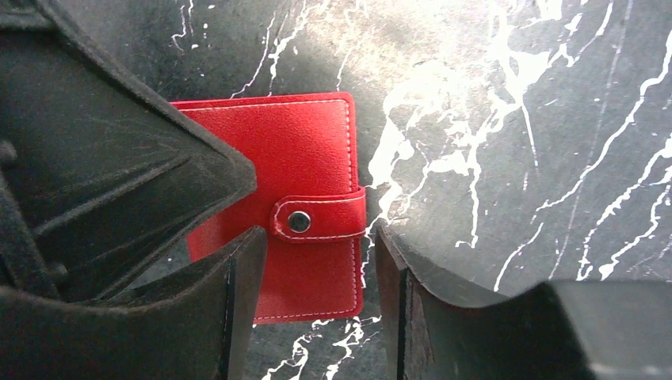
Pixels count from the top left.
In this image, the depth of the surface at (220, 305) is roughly 0.090 m.
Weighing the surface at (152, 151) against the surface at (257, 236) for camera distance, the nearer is the surface at (152, 151).
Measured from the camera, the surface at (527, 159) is 0.165 m away.
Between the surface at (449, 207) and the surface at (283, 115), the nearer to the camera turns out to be the surface at (283, 115).
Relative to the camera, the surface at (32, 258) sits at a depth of 0.068 m.
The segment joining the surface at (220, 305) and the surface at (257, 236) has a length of 0.045 m.
